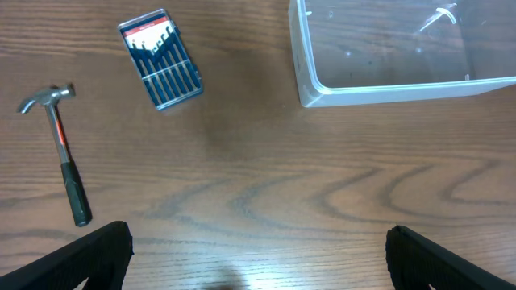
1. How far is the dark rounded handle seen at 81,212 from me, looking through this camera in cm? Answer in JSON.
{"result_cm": 31.9}
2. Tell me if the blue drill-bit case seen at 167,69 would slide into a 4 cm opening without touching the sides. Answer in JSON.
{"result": false}
